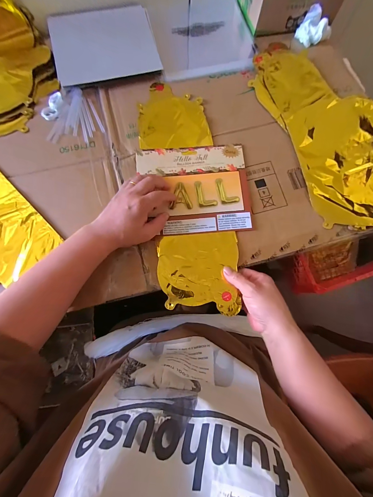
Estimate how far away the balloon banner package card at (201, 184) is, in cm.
37.4
